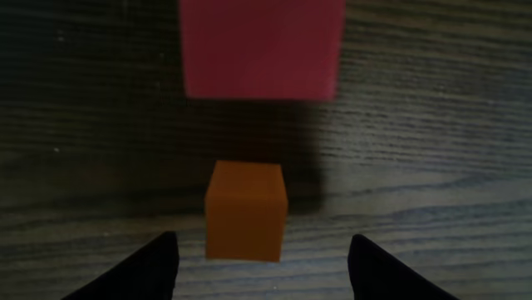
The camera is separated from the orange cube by 8.3 cm.
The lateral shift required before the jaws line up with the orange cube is 0.4 cm left.
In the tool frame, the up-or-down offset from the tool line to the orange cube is 2.5 cm up.
